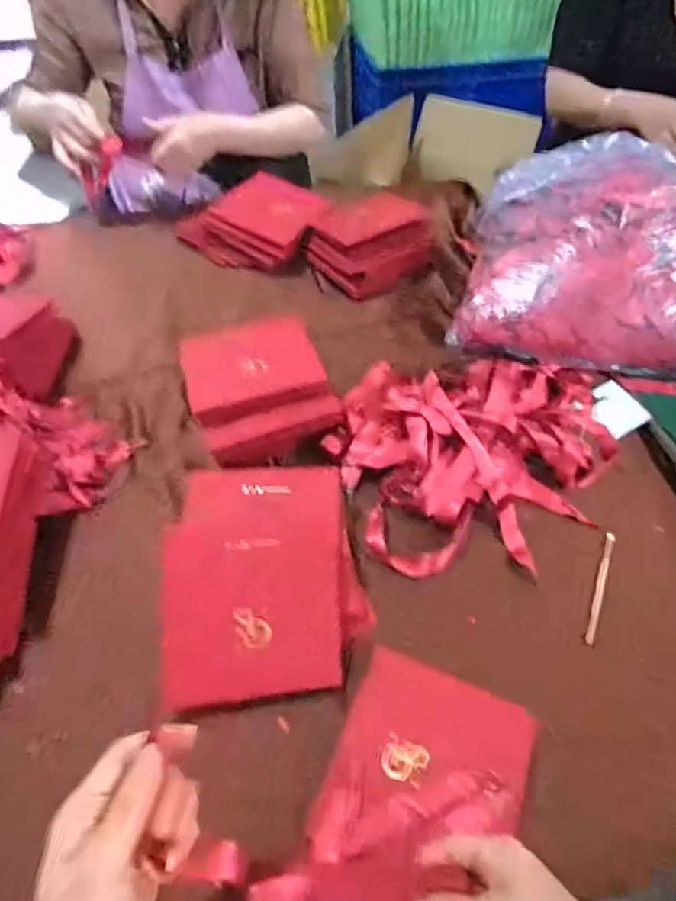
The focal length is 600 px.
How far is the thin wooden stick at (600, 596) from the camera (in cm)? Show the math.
Edges: (610, 531), (587, 646)
Real span ≈ 11.0 cm
Apparent span = √((610 − 587)² + (646 − 531)²) = 117 px
Depth = focal length × real span / apparent span = 600 × 11.0 / 117 = 56.4 cm
